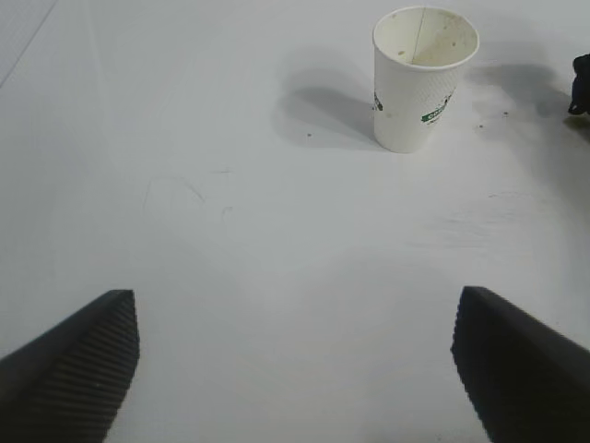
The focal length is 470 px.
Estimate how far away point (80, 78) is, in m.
0.559
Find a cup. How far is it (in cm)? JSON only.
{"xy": [425, 45], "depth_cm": 47.3}
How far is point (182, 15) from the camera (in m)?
0.631
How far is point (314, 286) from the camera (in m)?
0.409
